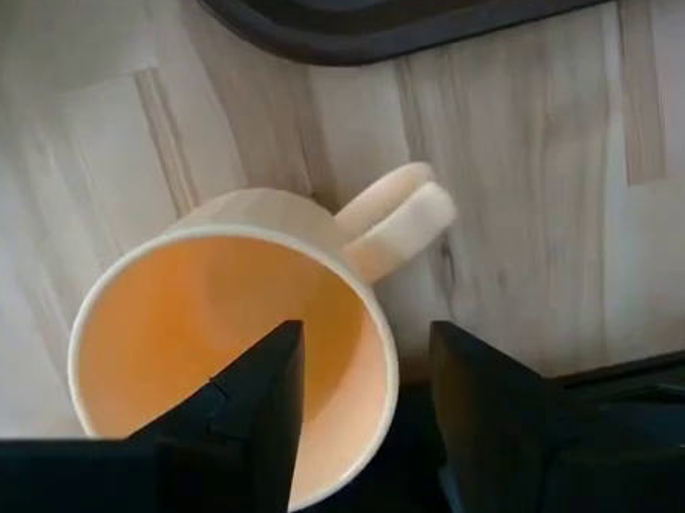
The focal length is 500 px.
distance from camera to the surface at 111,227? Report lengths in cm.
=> ~20.4 centimetres
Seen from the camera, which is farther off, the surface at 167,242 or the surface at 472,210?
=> the surface at 472,210
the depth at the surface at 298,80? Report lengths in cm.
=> ~19.3 centimetres
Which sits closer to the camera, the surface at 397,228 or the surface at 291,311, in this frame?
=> the surface at 397,228
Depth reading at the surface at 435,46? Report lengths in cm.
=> ~17.8 centimetres
